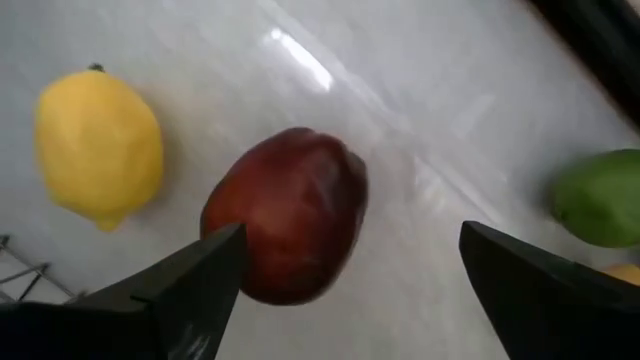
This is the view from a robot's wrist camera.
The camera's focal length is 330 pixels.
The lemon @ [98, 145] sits 128 mm from the camera.
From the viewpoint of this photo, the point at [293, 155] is 121 mm away.
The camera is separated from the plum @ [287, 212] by 111 mm.
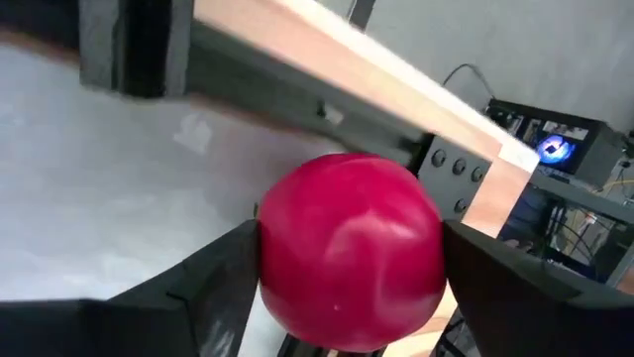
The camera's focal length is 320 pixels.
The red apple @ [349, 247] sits 86 mm from the camera.
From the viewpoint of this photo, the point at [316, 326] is 89 mm away.
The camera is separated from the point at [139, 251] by 118 mm.
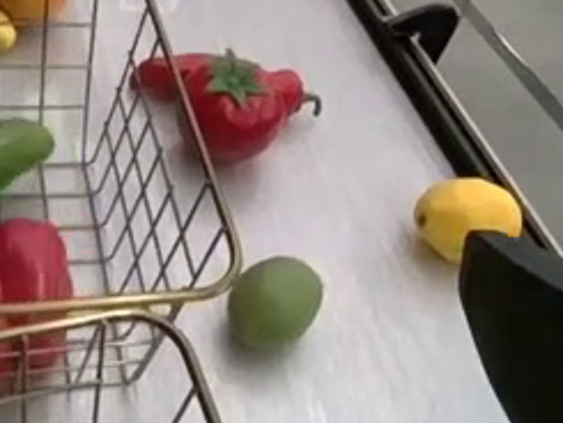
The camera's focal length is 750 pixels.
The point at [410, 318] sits 466 mm from the camera.
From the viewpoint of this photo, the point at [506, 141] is 2178 mm away.
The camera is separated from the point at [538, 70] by 2484 mm.
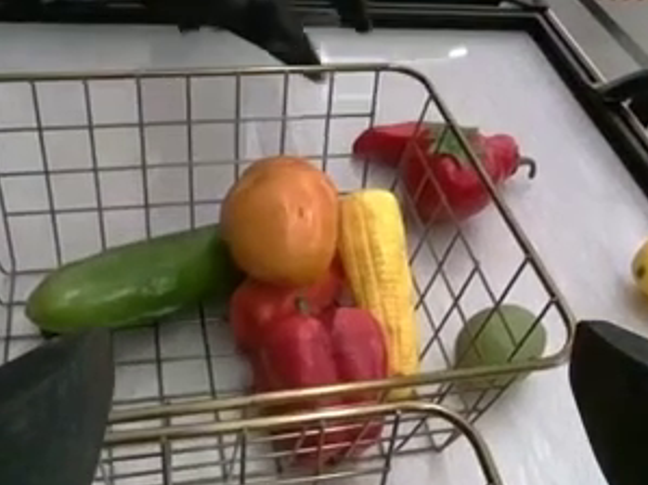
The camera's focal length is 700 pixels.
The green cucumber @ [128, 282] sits 382 mm from the camera.
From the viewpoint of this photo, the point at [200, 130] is 552 mm away.
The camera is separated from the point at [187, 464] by 353 mm.
